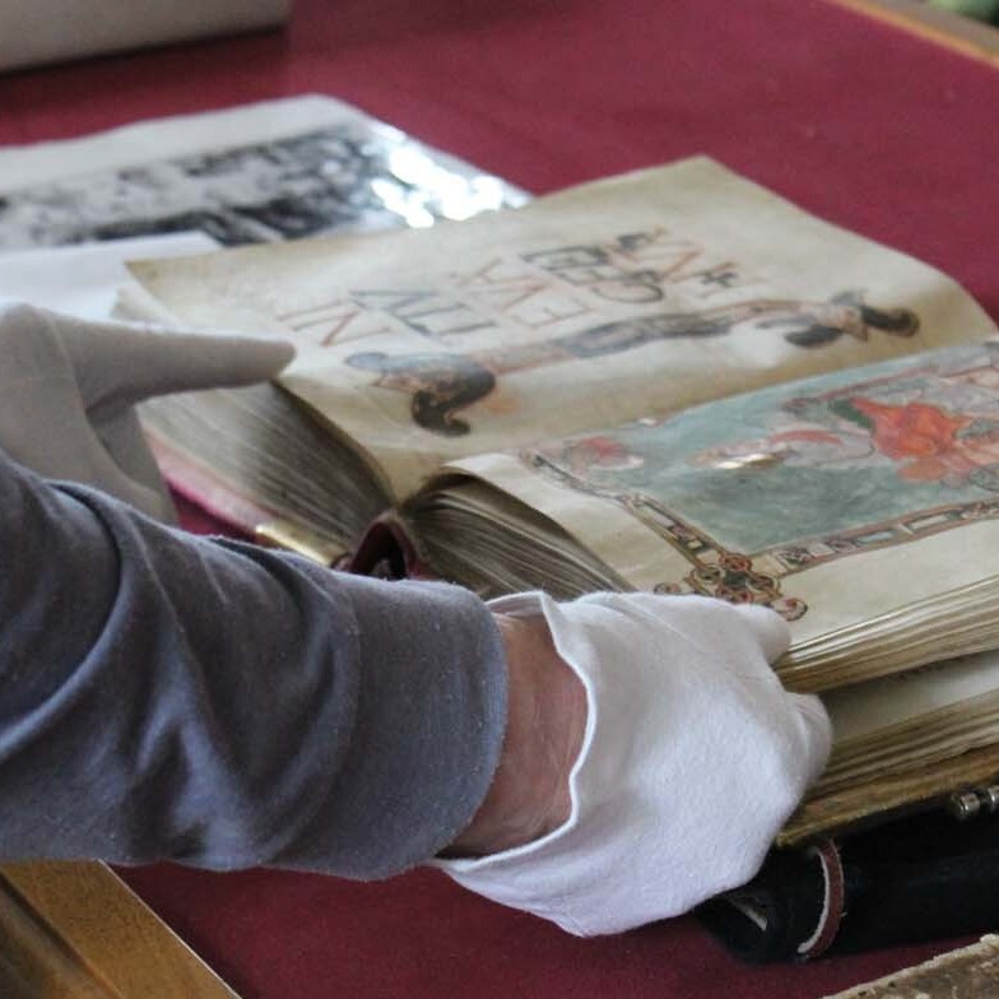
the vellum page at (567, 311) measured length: 0.34 m
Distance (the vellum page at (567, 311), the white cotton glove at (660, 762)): 0.43 m
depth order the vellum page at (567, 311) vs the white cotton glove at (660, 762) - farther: The vellum page
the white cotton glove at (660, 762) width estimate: 0.11 m
